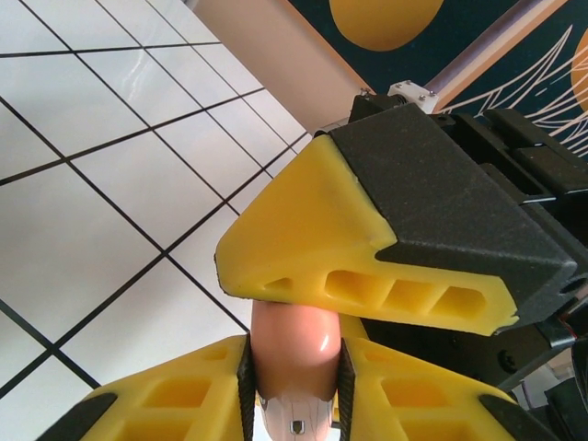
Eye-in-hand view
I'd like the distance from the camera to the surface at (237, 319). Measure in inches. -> 11.3 in
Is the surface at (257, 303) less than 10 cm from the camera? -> Yes
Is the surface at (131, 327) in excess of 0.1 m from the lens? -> Yes
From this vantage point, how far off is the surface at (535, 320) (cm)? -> 8.4 cm
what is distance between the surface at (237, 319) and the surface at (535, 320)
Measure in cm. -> 23.3 cm
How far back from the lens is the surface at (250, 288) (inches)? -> 3.0 in
